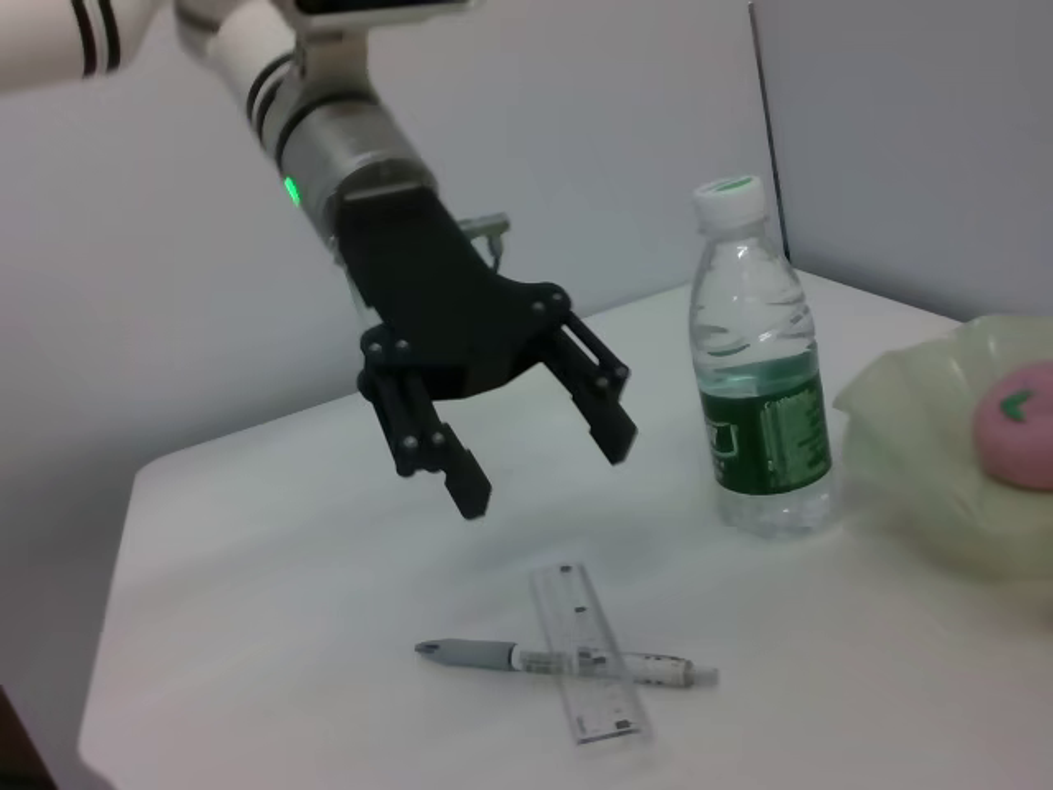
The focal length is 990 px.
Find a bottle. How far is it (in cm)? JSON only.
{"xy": [760, 387], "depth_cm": 47.8}
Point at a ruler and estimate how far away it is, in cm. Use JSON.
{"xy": [589, 675], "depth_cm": 44.4}
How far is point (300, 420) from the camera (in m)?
0.855
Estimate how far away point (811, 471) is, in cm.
49.5
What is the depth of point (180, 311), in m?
0.838
